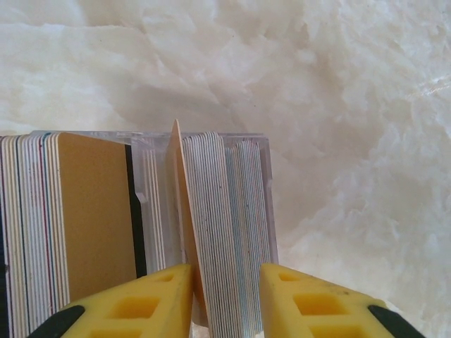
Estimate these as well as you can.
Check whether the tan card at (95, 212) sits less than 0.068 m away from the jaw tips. Yes.
